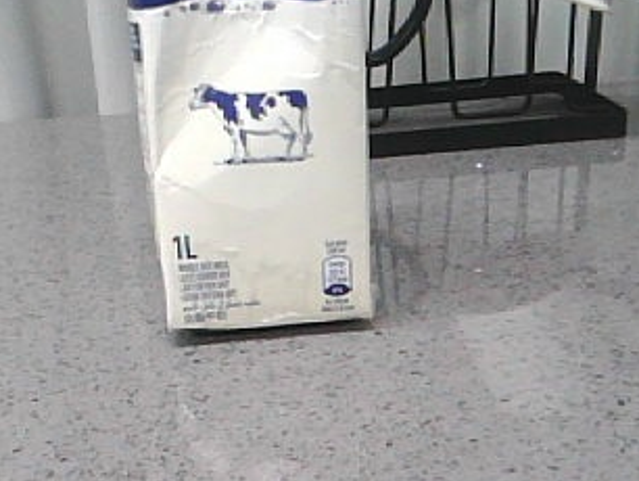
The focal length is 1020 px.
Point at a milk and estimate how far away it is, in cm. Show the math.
Position in the image: (251, 153)
Endpoints: (140, 127), (366, 127)
Apparent span = 366 - 140 = 226 px
Real span ~ 7.4 cm
Distance from the camera = focal length * real span / apparent span = 1020 * 7.4 / 226 = 33.4 cm
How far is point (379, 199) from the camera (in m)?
0.514
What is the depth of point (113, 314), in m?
0.403
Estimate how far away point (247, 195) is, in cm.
34.3
